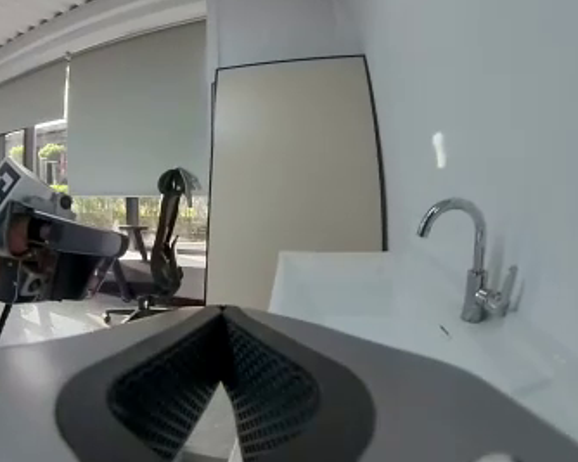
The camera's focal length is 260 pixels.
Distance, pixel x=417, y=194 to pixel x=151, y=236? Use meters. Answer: 2.35
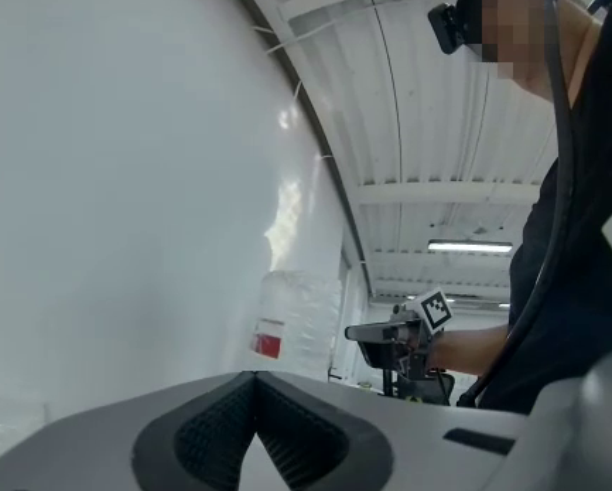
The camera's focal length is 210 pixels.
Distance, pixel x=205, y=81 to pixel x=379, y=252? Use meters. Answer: 3.80
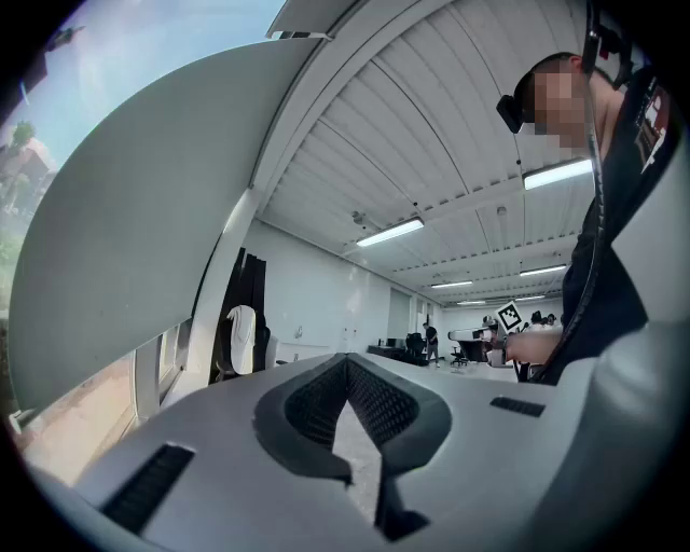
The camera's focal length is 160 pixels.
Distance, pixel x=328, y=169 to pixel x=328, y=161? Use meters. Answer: 0.13
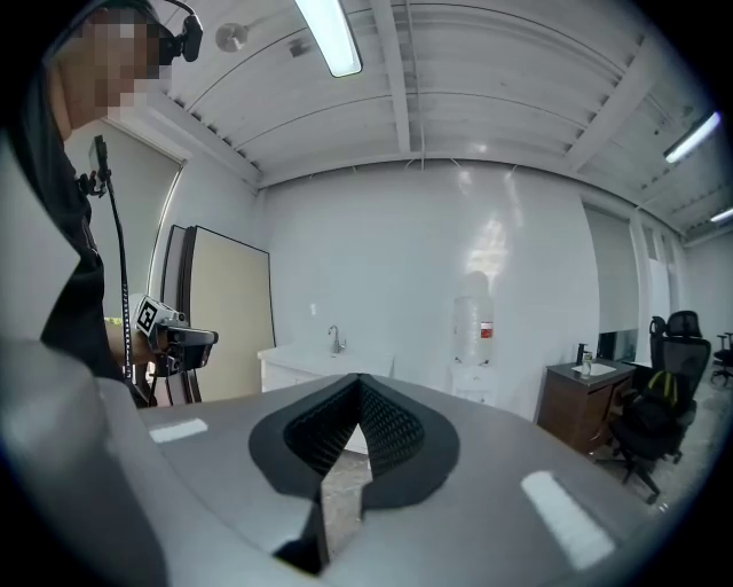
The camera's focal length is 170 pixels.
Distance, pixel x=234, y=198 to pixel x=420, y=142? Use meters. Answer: 2.24
